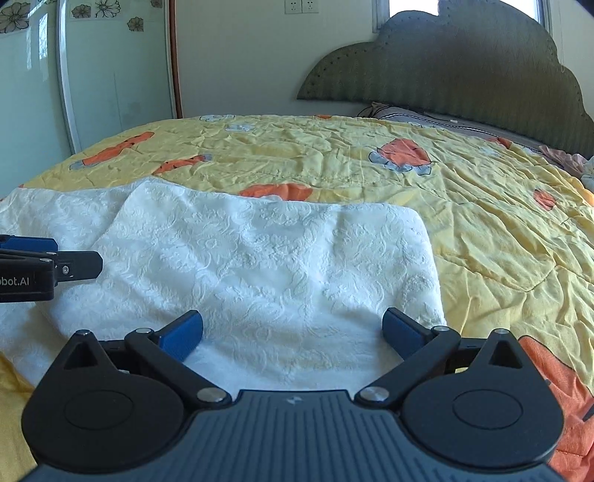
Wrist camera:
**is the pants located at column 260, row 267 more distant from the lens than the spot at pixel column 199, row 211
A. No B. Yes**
A. No

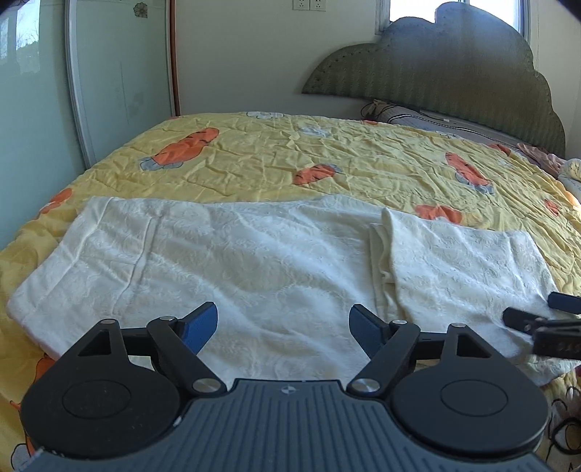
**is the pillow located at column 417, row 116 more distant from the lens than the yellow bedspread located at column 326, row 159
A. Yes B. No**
A. Yes

